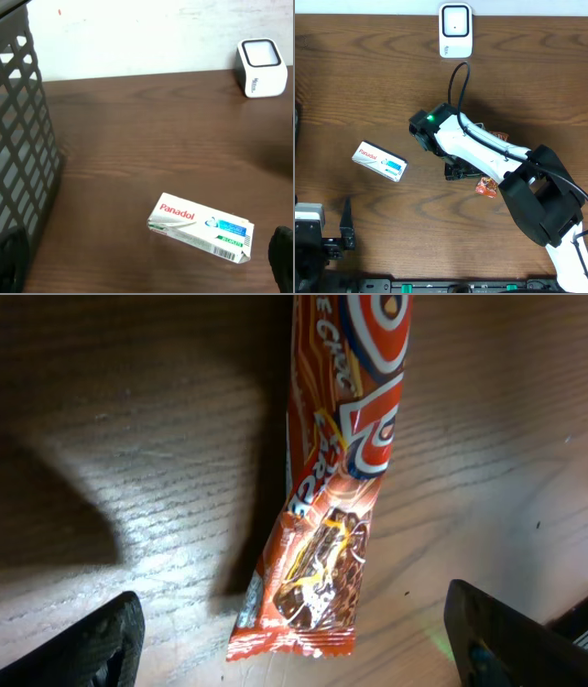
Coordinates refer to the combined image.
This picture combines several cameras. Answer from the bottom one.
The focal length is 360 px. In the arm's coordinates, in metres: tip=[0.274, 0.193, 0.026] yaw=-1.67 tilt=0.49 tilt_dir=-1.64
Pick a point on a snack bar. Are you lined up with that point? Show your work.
Snack bar: at (350, 423)
Where the gripper would land: (256, 578)
Offset right in the picture ≈ 0.023 m
Offset up in the picture ≈ 0.048 m
Picture right, in the arm's axes = (cos(yaw), sin(yaw)) = (cos(-1.67), sin(-1.67)) = (-0.099, -0.995)
Picture up, in the arm's axes = (-sin(yaw), cos(yaw)) = (0.995, -0.099)
Move = offset right · picture right + offset up · picture up = 0.023 · (-0.099, -0.995) + 0.048 · (0.995, -0.099) = (0.045, -0.028) m
Goal = tip + move = (0.274, 0.193) + (0.045, -0.028) = (0.319, 0.165) m
Distance to move = √(0.045² + (-0.028)²) = 0.053 m
Lined up (within 0.02 m)? 0.053 ≥ 0.02, so no
